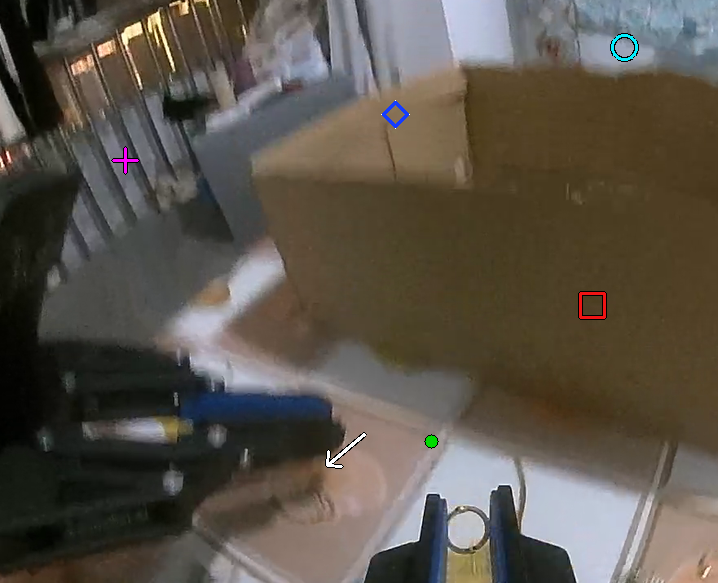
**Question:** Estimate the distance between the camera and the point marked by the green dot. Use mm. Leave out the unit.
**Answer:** 221

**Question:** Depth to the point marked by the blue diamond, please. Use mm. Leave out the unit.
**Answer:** 337

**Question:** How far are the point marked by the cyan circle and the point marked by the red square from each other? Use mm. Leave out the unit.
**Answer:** 2107

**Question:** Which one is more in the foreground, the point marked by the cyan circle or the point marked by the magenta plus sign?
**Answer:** point marked by the cyan circle

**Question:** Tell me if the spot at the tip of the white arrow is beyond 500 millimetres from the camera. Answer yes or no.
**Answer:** no

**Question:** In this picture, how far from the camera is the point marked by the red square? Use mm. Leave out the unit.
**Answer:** 163

